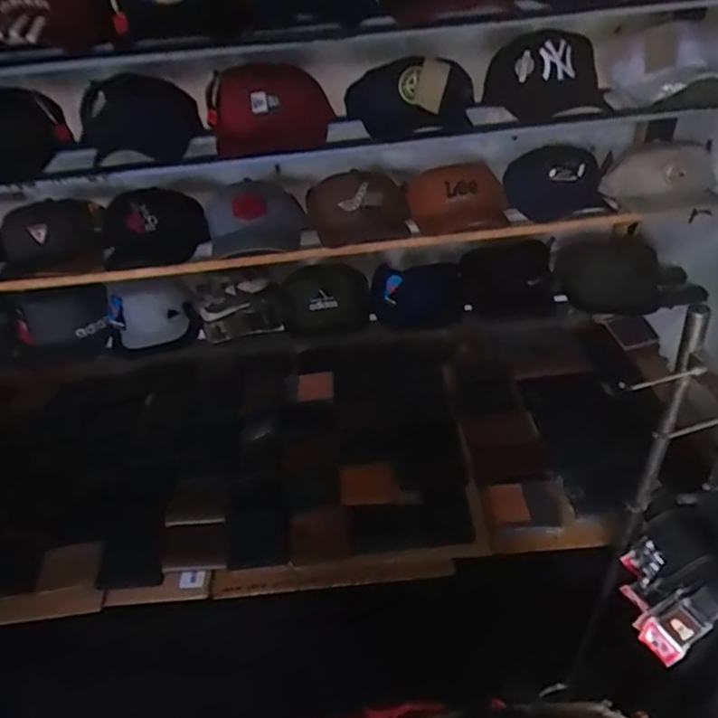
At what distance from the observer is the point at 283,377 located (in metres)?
1.43

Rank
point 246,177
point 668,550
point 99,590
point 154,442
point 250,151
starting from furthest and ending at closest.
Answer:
point 154,442
point 246,177
point 99,590
point 250,151
point 668,550

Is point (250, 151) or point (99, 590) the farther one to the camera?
point (99, 590)

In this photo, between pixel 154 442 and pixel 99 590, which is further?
pixel 154 442

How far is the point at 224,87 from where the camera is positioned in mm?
871

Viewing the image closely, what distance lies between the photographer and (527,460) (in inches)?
44.77

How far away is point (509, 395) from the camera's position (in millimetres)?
1273

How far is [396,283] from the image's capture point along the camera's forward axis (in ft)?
3.84

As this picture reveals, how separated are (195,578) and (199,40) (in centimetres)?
87.7

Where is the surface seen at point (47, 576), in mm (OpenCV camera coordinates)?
(-572, 400, 1059)

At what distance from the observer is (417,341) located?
1330 millimetres

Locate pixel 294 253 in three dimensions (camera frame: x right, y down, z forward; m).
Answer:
(-0.117, -0.191, 1.046)

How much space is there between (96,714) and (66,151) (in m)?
0.98

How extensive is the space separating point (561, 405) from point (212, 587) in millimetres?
778

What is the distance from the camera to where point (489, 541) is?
3.383 feet

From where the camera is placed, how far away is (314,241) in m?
1.08

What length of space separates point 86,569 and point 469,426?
0.79m

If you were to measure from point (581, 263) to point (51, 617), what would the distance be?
4.018 ft

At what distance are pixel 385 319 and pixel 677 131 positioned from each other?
0.68 m

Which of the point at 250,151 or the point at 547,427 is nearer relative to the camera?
the point at 250,151

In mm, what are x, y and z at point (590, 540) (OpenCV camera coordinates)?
(403, 317, 1007)

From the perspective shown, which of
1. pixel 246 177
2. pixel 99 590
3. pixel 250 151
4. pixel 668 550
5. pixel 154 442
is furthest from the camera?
pixel 154 442

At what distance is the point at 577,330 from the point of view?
1.36 meters
